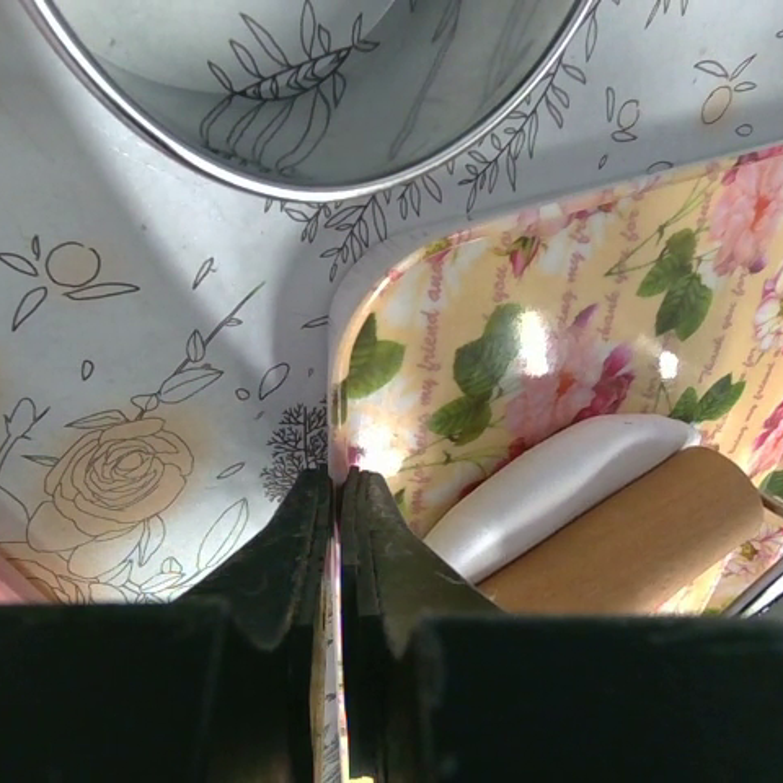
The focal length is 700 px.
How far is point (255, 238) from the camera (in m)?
0.117
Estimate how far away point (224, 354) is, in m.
0.127
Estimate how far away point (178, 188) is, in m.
0.106
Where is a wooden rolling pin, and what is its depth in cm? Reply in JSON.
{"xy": [646, 542], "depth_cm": 18.5}
